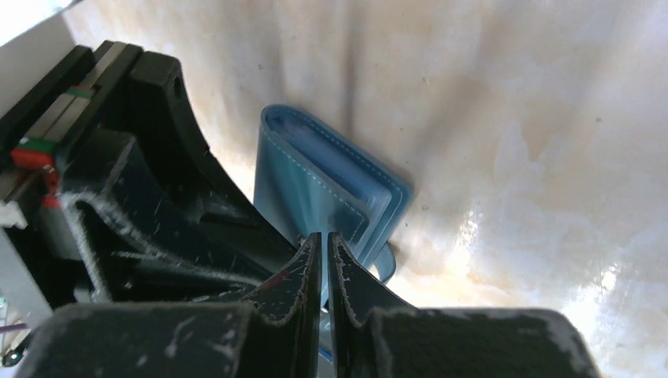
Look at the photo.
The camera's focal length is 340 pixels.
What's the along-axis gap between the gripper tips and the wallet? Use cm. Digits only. 1.5
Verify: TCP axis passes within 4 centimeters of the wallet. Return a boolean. True
